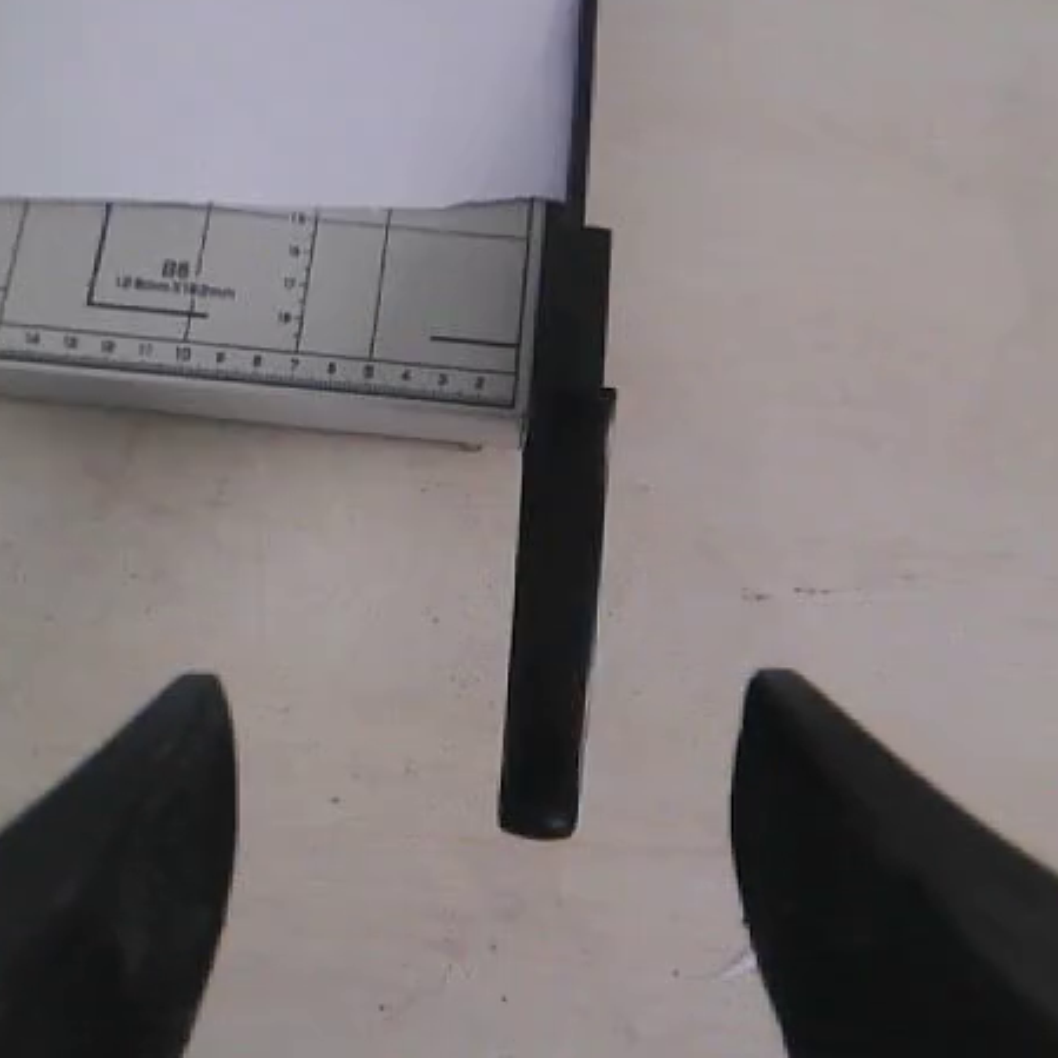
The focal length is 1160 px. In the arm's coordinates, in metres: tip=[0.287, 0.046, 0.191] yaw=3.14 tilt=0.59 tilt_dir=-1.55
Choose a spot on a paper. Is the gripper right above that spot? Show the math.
Paper: pixel (346, 69)
Where the gripper would land: (485, 733)
Offset right in the image ≈ -0.043 m
Offset up in the image ≈ 0.187 m
Image right, in the arm's axes = (cos(yaw), sin(yaw)) = (cos(3.14), sin(3.14)) = (-1.000, 0.002)
Image up, in the arm's axes = (-sin(yaw), cos(yaw)) = (-0.002, -1.000)
Move = offset right · image right + offset up · image up = -0.043 · (-1.000, 0.002) + 0.187 · (-0.002, -1.000) = (0.043, -0.187) m
New position = tip + move = (0.287, 0.046) + (0.043, -0.187) = (0.330, -0.141) m
Distance to move = √(0.043² + (-0.187)²) = 0.192 m
Lined up (within 0.02 m)? 0.192 ≥ 0.02, so no
